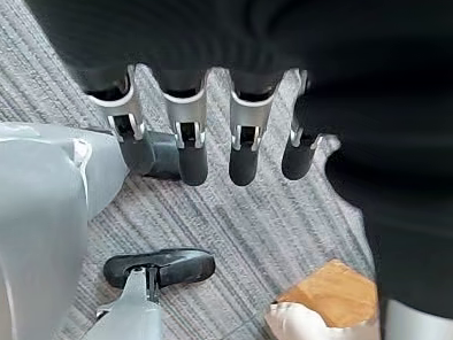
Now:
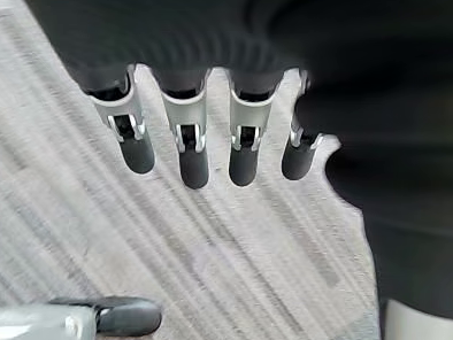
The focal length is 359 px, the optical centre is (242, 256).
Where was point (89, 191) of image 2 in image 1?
out of view
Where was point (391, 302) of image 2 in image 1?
on the gripper
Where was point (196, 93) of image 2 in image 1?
on the gripper
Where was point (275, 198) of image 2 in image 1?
hidden
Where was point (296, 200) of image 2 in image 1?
hidden
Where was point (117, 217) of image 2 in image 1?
hidden
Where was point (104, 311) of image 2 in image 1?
hidden
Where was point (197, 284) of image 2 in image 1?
hidden
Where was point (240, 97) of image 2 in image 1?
on the gripper
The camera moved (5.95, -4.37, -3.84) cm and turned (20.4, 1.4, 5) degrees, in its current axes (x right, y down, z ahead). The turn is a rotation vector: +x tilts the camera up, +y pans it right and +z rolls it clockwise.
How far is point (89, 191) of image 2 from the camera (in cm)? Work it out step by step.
Match in image 1: out of view, so can't triangulate
Estimated depth ≈ 60.1 cm
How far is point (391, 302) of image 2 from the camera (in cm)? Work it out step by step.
Match in image 1: it moves with the camera, so can't triangulate
Estimated depth ≈ 7.9 cm
